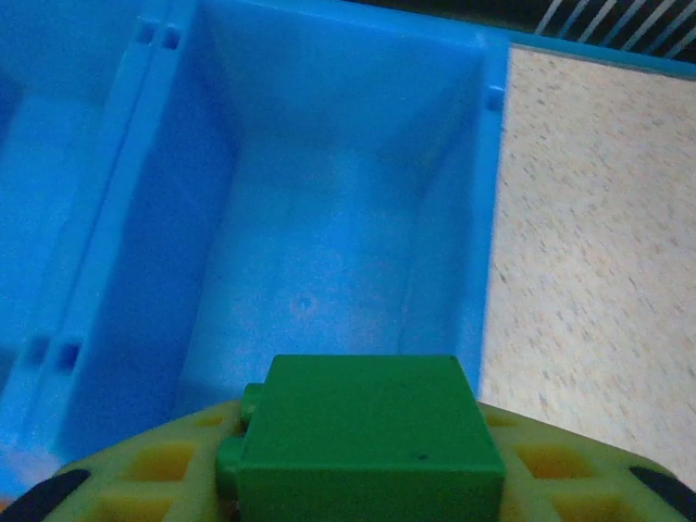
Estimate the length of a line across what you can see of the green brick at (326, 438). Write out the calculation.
Actual size ≈ 4.2 cm
Edges: (228, 438), (491, 438)
Size in the image = 491 - 228 = 263 px
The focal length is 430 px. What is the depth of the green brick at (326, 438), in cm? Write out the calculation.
Distance from the camera = focal length * actual size / size in the image = 430 * 4.2 / 263 = 6.9 cm
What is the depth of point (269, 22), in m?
0.194
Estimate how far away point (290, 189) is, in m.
0.282
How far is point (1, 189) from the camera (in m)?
0.269
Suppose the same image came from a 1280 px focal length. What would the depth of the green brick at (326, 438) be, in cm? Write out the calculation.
Distance from the camera = focal length * actual size / size in the image = 1280 * 4.2 / 263 = 20.4 cm
